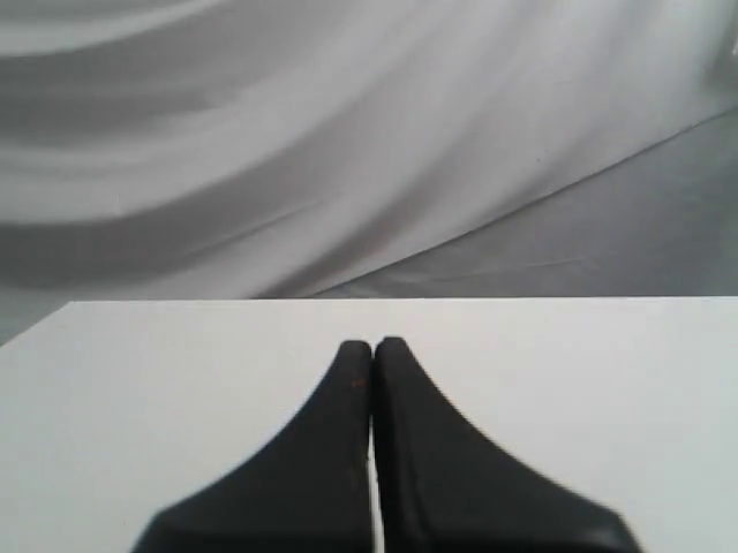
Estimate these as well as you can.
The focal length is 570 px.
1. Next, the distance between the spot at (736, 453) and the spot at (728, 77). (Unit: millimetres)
That's roughly 881 mm.
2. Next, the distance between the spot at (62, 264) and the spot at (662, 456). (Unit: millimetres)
That's roughly 1136 mm.
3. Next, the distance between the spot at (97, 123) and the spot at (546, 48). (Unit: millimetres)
That's roughly 834 mm.
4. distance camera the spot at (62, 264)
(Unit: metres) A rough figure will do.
The depth is 1.17 m.
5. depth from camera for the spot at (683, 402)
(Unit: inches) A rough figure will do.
I'd estimate 18 in.
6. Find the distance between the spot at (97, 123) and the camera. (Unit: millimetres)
The depth is 1065 mm.
